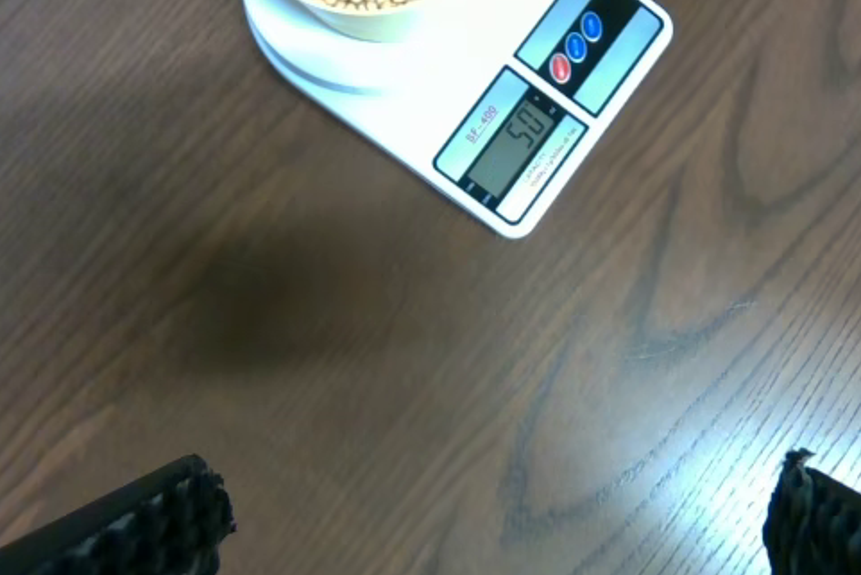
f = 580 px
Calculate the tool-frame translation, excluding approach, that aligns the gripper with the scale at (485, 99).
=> Shift 8 millimeters left and 30 millimeters up.
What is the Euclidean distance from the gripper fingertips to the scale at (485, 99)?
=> I'd put it at 251 millimeters.
